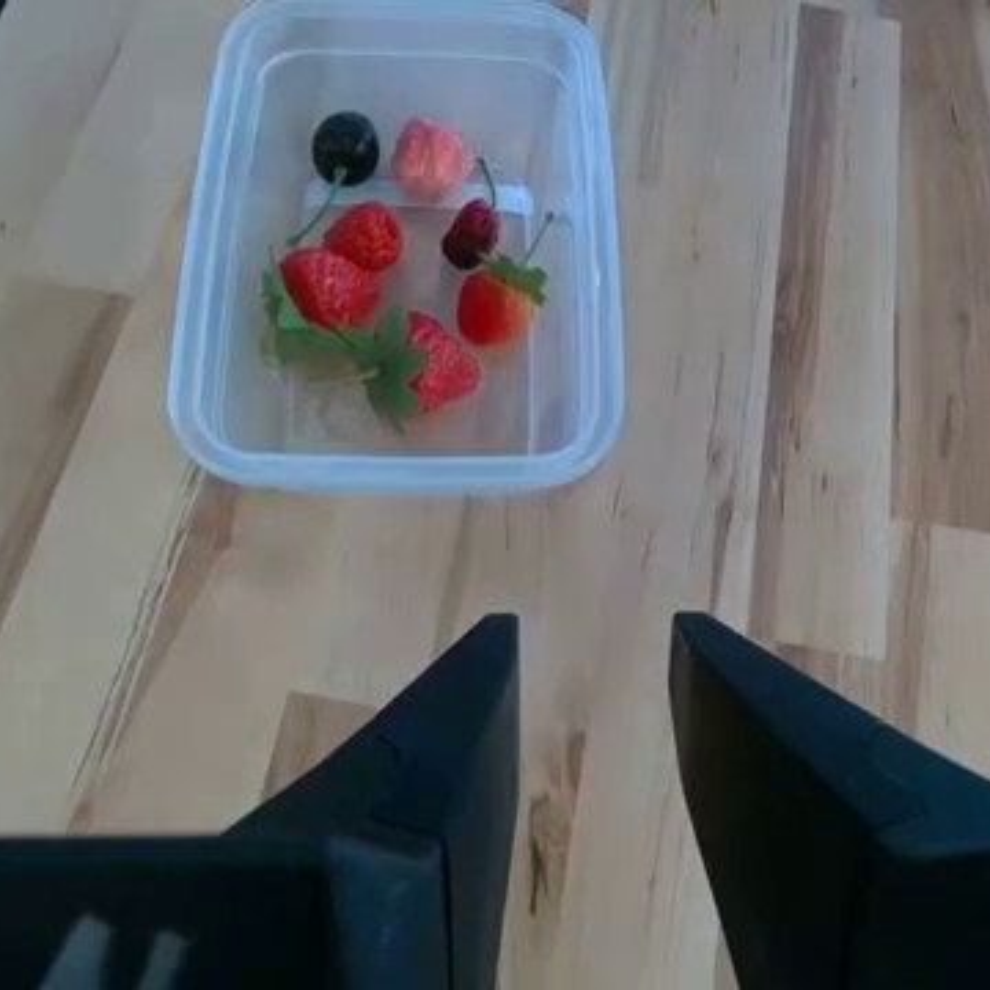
Q: I need the width of the strawberry at (430, 163). Answer in a sentence.
A: Width-wise, the strawberry at (430, 163) comes in at 2.6 centimetres.
Q: How far into the scene is the strawberry at (430, 163), counting from the camera? Answer in a sentence.
A: The strawberry at (430, 163) appears at a camera distance of 31.0 centimetres.
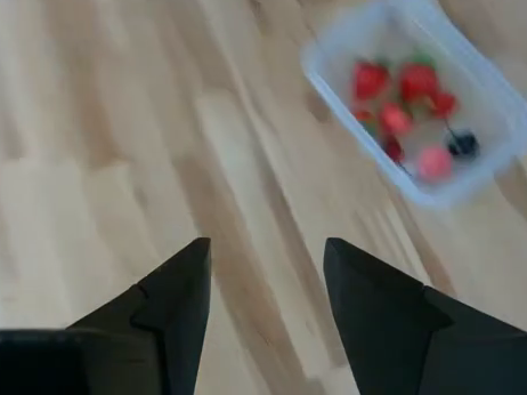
Q: I need the width of the red strawberry at (371, 79). Answer in a sentence.
A: Width-wise, the red strawberry at (371, 79) comes in at 3.2 centimetres.
Q: How far into the scene is the dark round berry at (462, 144), counting from the camera? Answer in a sentence.
A: The dark round berry at (462, 144) appears at a camera distance of 33.0 centimetres.
